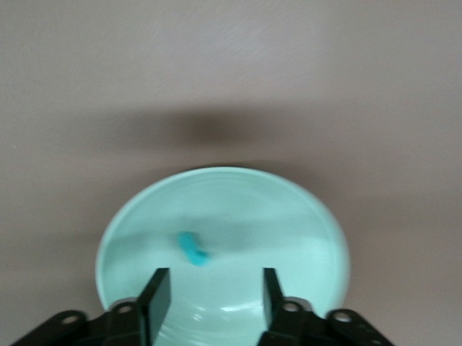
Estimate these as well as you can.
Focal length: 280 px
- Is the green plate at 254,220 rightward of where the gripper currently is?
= yes
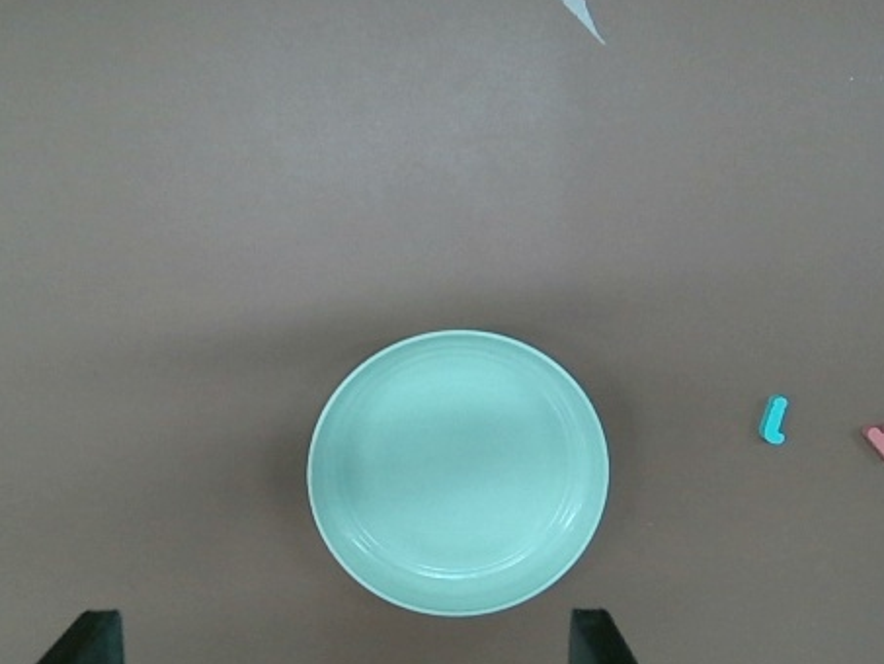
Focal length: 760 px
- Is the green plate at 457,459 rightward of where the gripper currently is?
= yes
